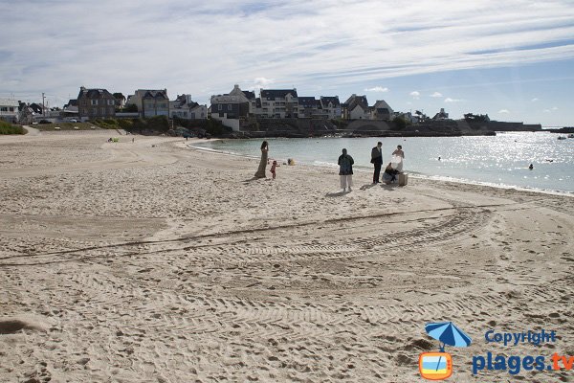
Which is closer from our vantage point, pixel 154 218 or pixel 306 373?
pixel 306 373

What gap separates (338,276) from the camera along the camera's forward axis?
754 cm

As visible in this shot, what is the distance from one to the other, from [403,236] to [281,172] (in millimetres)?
14569

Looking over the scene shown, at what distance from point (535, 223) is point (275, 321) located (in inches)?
362

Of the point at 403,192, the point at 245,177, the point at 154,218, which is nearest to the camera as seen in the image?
the point at 154,218

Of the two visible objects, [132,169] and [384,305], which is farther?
[132,169]

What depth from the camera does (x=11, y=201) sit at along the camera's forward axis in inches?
522

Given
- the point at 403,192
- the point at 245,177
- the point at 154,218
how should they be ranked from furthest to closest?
1. the point at 245,177
2. the point at 403,192
3. the point at 154,218

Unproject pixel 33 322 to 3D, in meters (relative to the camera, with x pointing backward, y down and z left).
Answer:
(-5.42, 1.55, 3.02)

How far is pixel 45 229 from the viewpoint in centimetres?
1016

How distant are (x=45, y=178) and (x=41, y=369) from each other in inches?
622

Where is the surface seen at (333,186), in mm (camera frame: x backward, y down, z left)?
(-18766, -217, -1910)

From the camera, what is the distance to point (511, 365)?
4.94m

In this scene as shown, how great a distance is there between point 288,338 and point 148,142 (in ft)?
206

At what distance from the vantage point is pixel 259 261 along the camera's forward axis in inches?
324

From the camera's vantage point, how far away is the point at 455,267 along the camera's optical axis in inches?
320

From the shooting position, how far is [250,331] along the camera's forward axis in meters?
5.49

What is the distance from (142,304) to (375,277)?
3.68 meters

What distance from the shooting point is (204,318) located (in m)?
5.77

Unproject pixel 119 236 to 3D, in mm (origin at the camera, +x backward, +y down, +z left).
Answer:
(-9797, 956, 3608)

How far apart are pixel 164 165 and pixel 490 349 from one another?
24.3 metres

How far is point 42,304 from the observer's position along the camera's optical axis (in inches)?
236
